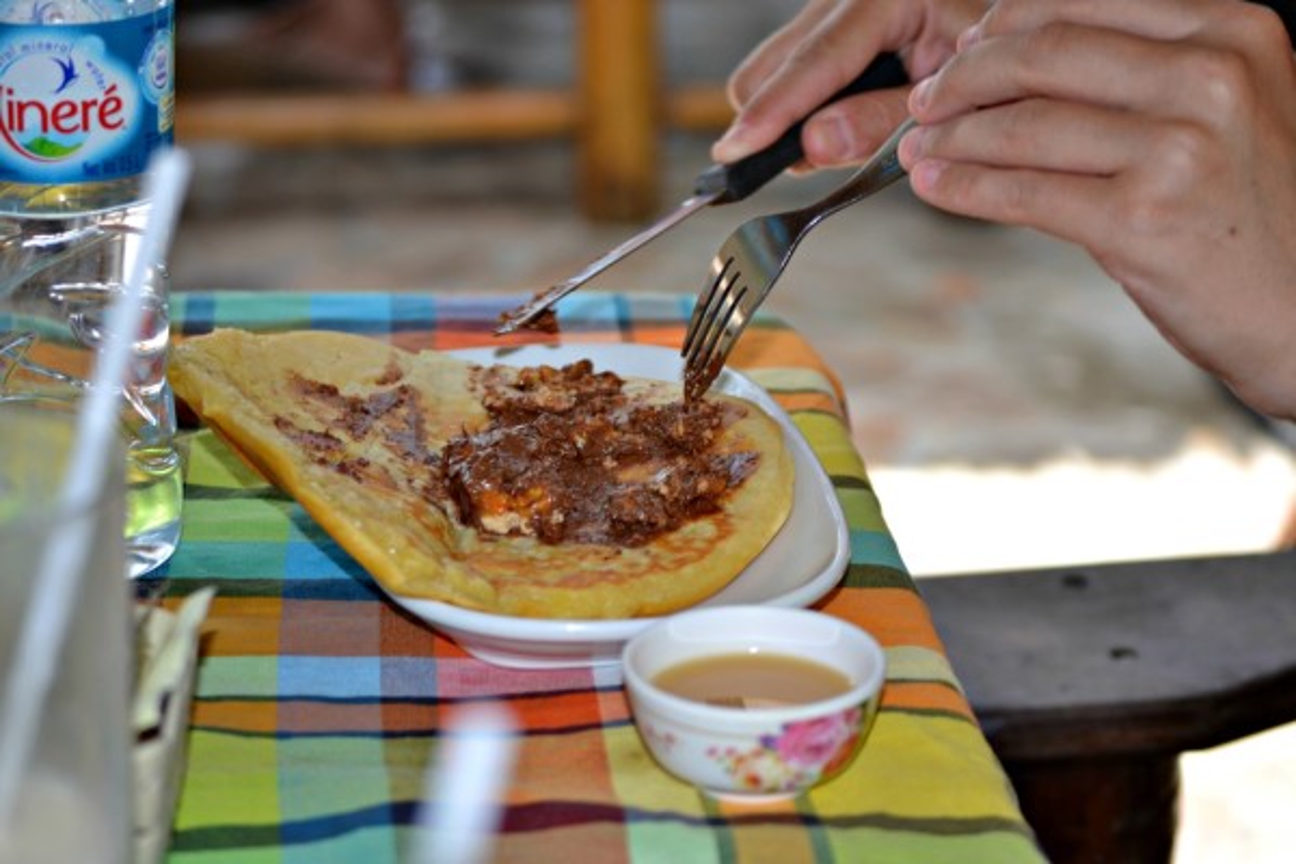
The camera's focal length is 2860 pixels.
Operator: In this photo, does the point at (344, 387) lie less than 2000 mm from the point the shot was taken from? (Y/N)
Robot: Y
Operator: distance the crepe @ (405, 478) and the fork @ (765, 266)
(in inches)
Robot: ~7.4 in
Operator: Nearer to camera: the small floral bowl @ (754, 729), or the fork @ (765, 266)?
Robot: The small floral bowl
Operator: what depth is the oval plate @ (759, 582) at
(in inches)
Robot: ~39.8 in
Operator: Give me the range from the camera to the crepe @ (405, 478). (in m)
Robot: ~1.047 m
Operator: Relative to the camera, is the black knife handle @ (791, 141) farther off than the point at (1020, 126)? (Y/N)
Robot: Y
